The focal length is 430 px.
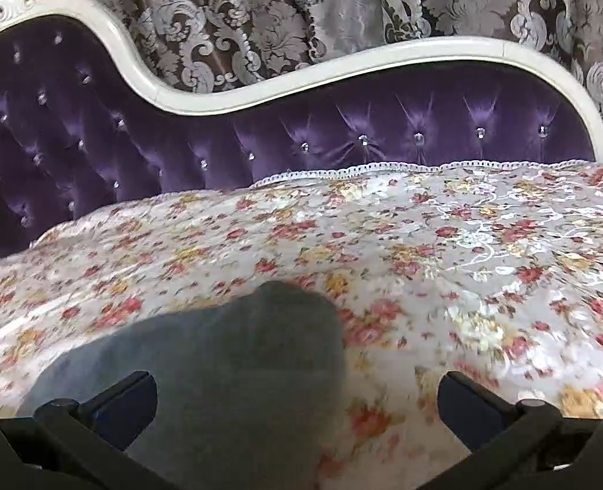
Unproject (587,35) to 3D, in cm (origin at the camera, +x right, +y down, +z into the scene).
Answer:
(43.6, -33.1, 50.6)

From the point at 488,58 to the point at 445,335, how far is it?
1.639 feet

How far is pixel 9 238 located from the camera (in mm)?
706

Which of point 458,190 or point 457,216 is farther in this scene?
point 458,190

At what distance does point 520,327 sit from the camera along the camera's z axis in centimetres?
26.1

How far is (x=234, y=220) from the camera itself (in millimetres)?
538

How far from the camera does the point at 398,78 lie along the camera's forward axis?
0.61 m

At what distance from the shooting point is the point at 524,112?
56.3 cm

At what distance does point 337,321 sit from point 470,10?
0.55m

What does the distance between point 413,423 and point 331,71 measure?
580 mm

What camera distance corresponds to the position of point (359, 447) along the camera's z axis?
0.632 feet

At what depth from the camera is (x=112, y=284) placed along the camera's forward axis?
0.44 m

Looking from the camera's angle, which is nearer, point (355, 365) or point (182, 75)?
point (355, 365)

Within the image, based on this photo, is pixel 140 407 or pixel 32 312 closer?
pixel 140 407

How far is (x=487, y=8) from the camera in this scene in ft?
1.82

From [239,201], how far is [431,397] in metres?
0.44

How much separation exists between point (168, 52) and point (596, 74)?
73.3 cm

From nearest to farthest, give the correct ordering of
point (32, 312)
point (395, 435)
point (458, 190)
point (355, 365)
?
point (395, 435) < point (355, 365) < point (32, 312) < point (458, 190)

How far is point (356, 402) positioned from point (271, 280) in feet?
0.57

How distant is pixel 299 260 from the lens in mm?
401

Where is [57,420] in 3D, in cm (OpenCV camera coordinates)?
(-5.1, 3.6, 7.5)

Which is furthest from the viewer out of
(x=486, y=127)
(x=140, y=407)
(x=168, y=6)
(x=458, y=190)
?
(x=168, y=6)

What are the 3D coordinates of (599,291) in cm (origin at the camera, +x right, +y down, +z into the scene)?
(22.6, 3.1, 27.3)
